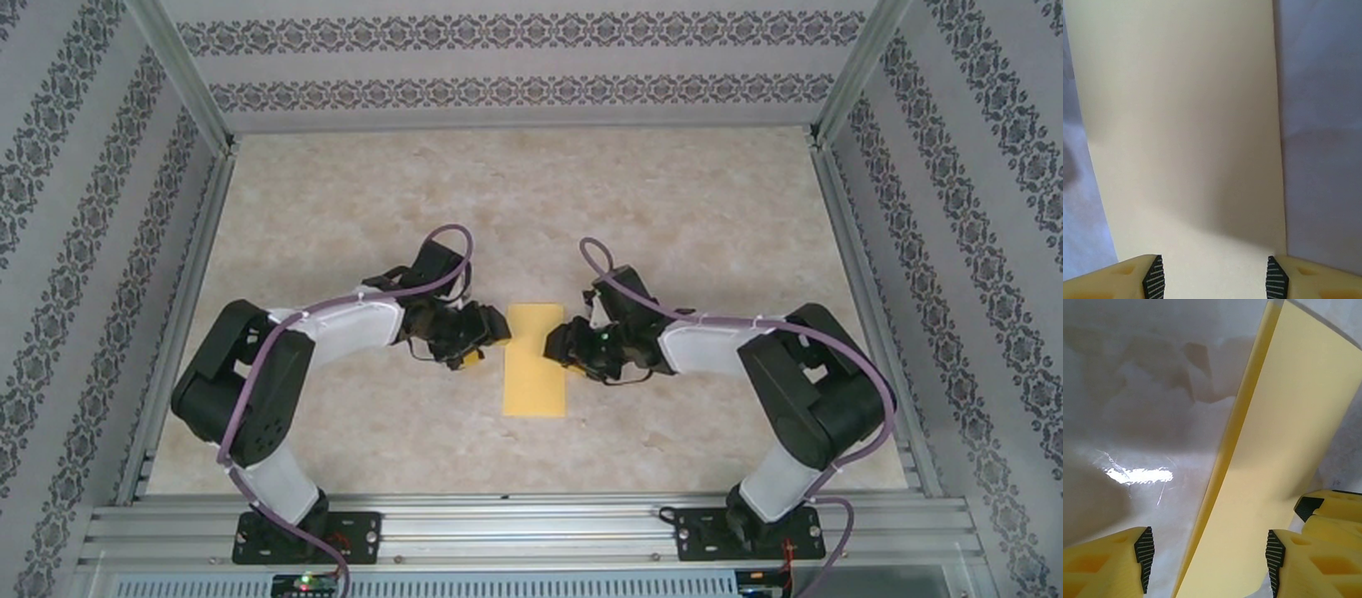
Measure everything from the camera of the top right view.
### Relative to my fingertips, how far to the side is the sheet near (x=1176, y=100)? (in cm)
1.3 centimetres left.

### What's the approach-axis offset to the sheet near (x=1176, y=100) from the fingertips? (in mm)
29 millimetres.

